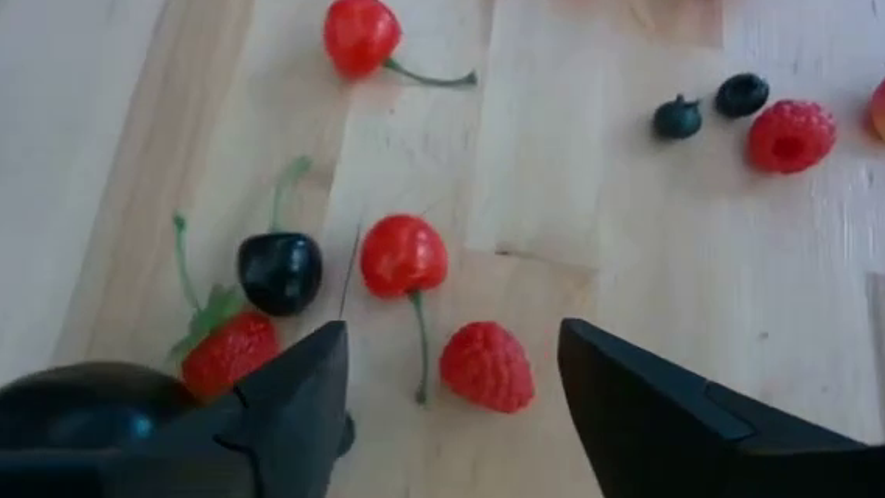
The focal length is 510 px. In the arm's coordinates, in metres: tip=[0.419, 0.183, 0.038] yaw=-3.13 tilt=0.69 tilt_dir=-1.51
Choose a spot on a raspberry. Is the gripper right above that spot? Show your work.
Raspberry: pixel (486, 366)
Where the gripper would land: (460, 368)
Error right in the image ≈ 0.006 m
Error up in the image ≈ 0.000 m
Image right, in the arm's axes = (cos(yaw), sin(yaw)) = (cos(-3.13), sin(-3.13)) = (-1.000, -0.012)
Image up, in the arm's axes = (-sin(yaw), cos(yaw)) = (0.012, -1.000)
Move = error right × image right + error up × image up = 0.006 × (-1.000, -0.012) + 0.000 × (0.012, -1.000) = (-0.006, 0.000) m
New position = tip + move = (0.419, 0.183) + (-0.006, 0.000) = (0.413, 0.183) m
Distance to move = √((-0.006)² + 0.000²) = 0.006 m
Lined up (within 0.02 m)? 0.006 < 0.02, so yes
